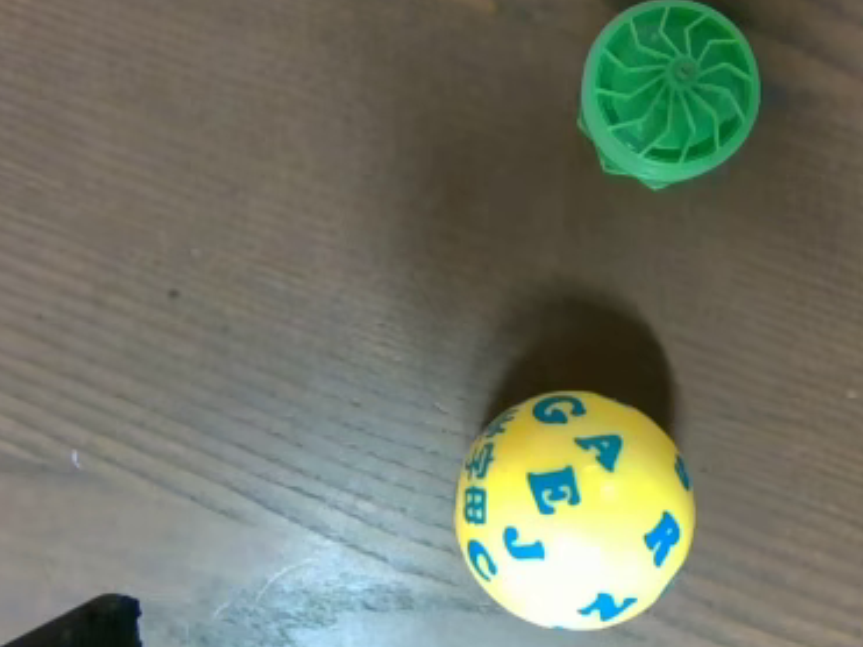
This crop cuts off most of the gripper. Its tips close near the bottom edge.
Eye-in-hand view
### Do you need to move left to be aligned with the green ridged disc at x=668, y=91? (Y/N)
N

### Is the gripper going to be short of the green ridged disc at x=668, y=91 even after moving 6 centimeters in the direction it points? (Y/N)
Y

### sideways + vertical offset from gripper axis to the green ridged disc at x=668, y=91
5.1 centimeters to the right / 4.9 centimeters up

